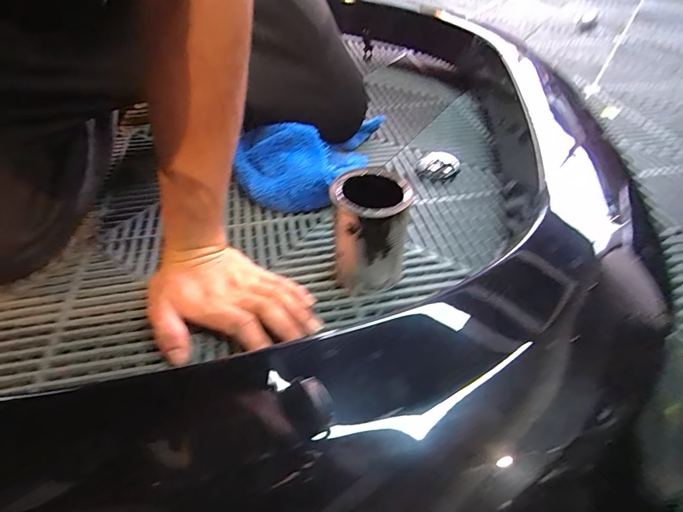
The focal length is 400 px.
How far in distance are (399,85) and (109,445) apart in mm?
739

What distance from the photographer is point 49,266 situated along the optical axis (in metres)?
0.44

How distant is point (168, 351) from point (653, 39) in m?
1.69

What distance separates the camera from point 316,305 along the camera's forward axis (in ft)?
1.30

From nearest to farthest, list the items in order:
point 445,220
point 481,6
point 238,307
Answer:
point 238,307 → point 445,220 → point 481,6

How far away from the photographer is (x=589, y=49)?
3.370 feet

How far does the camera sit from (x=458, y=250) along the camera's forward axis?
451mm

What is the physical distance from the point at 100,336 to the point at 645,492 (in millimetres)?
460

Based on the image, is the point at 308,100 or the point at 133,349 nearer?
the point at 133,349

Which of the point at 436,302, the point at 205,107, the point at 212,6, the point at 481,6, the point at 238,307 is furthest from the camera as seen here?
the point at 481,6

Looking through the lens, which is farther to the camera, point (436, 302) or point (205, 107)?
point (436, 302)

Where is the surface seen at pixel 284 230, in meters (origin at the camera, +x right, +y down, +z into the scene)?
(-0.069, -0.031, 0.485)

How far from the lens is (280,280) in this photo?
397 mm

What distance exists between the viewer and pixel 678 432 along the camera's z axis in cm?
32.1

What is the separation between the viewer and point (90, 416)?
370 mm

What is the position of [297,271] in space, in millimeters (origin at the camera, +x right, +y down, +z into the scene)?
(-47, 16, 431)

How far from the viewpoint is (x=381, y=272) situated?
391 millimetres

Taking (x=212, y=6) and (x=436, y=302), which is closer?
(x=212, y=6)

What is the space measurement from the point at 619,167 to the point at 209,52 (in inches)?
19.70

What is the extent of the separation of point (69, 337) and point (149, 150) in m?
0.37

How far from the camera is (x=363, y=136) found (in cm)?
61.6

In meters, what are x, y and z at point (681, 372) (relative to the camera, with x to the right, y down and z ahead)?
(0.299, 0.103, 0.355)

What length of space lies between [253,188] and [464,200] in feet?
0.89
